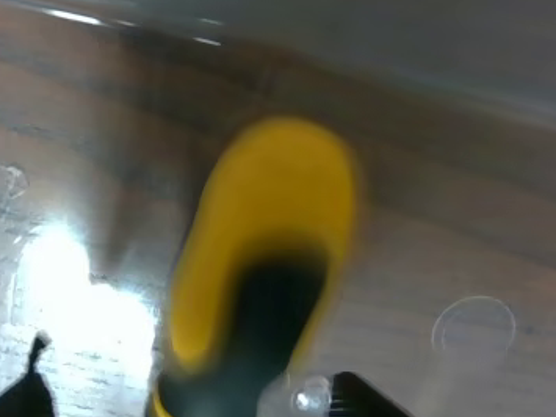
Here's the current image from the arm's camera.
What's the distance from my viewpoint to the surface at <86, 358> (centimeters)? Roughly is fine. 12
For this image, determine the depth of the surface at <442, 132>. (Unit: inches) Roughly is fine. 5
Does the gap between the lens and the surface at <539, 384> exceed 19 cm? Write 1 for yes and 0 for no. 0
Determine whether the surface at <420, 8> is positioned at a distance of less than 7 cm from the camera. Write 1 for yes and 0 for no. 0
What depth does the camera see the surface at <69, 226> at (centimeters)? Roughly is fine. 11
